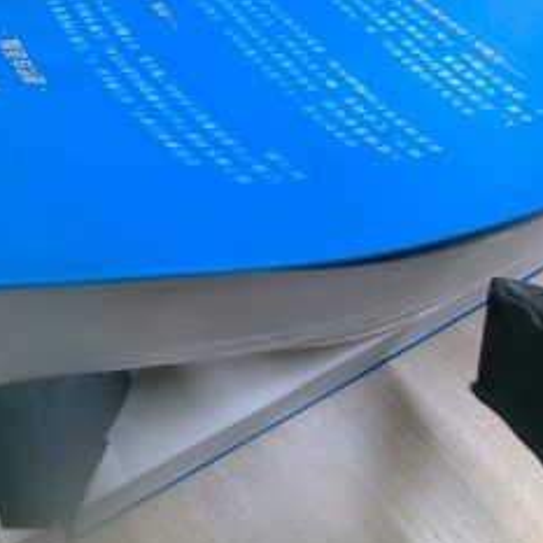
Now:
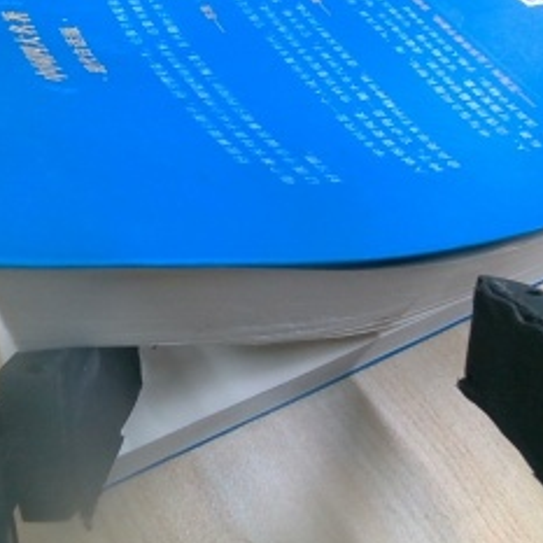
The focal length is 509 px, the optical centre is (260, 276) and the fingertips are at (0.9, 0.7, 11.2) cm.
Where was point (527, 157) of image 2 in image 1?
[517, 133]
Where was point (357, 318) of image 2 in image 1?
[340, 323]
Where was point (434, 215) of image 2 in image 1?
[420, 206]
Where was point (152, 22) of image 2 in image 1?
[100, 25]
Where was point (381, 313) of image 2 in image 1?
[367, 316]
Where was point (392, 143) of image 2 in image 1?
[366, 131]
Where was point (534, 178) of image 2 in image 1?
[527, 155]
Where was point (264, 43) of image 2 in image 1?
[222, 36]
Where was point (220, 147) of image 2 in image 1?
[168, 151]
